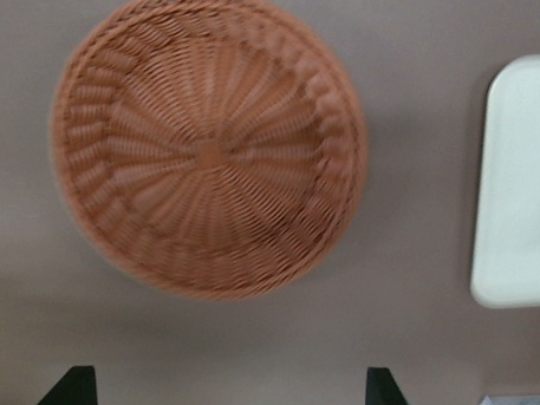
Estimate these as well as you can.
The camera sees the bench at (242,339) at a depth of 55.7 centimeters.
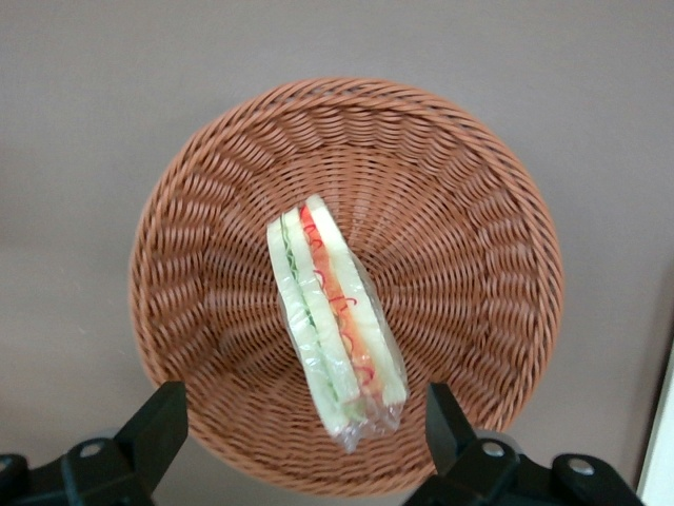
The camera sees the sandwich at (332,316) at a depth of 24.1 centimeters.
